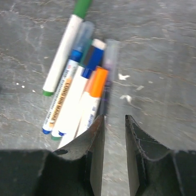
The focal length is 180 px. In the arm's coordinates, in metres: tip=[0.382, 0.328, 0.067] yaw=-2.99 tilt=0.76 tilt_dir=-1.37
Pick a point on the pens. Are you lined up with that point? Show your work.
Pens: pixel (75, 94)
Going straight down, the gripper lands at: (117, 106)
Error right in the picture ≈ -0.044 m
Error up in the picture ≈ 0.016 m
Picture right, in the arm's axes = (cos(yaw), sin(yaw)) = (cos(-2.99), sin(-2.99)) = (-0.989, -0.151)
Picture up, in the arm's axes = (-sin(yaw), cos(yaw)) = (0.151, -0.989)
Move = error right * picture right + error up * picture up = -0.044 * (-0.989, -0.151) + 0.016 * (0.151, -0.989) = (0.046, -0.009) m
Goal = tip + move = (0.382, 0.328) + (0.046, -0.009) = (0.428, 0.319) m
Length of the move = sqrt(0.046^2 + (-0.009)^2) = 0.047 m
Lined up (within 0.02 m)? 0.047 >= 0.02, so no
